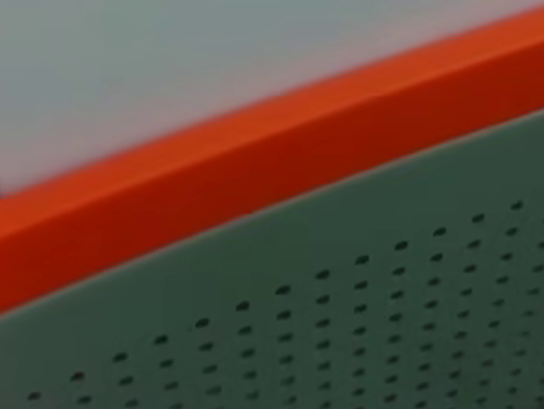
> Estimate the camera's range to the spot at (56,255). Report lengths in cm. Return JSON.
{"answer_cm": 21.2}
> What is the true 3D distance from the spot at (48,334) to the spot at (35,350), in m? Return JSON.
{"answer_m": 0.005}
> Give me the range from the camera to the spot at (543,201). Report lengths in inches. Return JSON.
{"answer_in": 10.5}
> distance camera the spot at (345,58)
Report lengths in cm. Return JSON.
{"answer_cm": 22.3}
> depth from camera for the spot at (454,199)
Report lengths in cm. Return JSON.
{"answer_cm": 25.3}
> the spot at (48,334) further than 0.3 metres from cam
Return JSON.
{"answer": false}
